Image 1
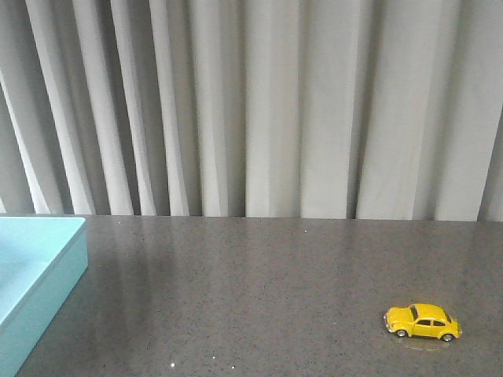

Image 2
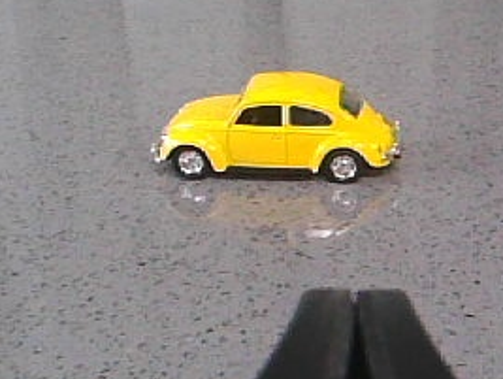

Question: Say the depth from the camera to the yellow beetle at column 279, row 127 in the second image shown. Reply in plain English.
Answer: 40.4 centimeters, roughly.

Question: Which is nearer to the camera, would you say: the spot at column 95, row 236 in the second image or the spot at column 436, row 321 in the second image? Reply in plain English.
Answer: It looks like the spot at column 436, row 321 in the second image is nearer.

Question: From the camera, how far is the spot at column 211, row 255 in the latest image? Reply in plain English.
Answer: It's about 36.1 centimeters away.

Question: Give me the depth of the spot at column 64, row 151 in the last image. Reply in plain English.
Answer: Roughly 45.6 centimeters.

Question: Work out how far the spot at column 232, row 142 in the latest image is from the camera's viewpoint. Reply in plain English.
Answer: The spot at column 232, row 142 in the latest image sits about 41.0 centimeters away.

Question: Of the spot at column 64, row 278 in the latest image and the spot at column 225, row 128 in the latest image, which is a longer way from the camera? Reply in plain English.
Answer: The spot at column 225, row 128 in the latest image, it's more distant.

